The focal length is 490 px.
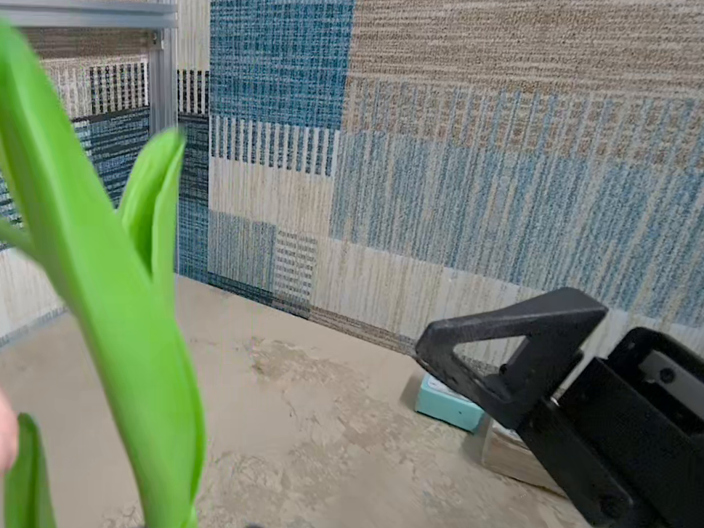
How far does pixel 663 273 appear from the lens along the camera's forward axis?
2.046 ft

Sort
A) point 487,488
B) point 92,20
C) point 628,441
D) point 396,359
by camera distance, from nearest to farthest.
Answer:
point 628,441, point 487,488, point 92,20, point 396,359

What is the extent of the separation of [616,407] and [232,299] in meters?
0.576

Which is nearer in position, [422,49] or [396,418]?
[396,418]

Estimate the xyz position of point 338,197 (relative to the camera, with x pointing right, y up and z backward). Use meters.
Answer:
(-0.026, 0.087, -0.717)

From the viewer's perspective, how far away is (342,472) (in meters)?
0.482

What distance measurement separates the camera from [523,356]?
0.257 meters

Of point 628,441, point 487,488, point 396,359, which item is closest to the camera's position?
point 628,441

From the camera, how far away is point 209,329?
0.657 metres

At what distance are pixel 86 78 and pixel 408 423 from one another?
58.4cm

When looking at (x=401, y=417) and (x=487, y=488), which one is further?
(x=401, y=417)

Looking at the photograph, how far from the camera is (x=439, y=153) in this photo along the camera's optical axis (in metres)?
0.653

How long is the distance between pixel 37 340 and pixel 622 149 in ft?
2.264

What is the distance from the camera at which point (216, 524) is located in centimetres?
39.4

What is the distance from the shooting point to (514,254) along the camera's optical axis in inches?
26.17

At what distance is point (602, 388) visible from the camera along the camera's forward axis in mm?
253

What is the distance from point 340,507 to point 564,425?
25.2 cm

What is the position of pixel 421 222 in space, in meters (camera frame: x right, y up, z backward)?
(0.078, 0.049, -0.689)

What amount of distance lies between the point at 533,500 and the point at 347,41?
50.6 centimetres

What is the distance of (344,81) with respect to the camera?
661mm

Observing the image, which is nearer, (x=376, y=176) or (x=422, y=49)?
(x=422, y=49)

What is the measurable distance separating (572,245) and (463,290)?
0.123 metres

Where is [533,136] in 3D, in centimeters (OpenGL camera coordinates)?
(18.0, 12.7, -61.7)
